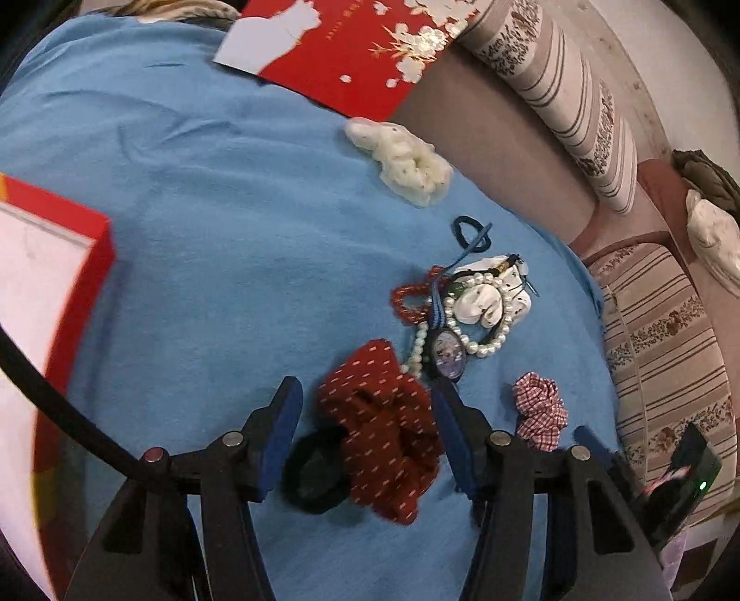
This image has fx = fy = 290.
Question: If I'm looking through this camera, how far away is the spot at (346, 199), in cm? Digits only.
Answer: 21

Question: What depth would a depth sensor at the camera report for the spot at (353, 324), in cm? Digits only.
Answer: 17

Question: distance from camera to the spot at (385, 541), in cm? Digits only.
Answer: 12

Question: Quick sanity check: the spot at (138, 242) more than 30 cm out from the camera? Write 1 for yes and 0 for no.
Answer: 0

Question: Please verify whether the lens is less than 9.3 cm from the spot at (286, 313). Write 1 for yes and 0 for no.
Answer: 0

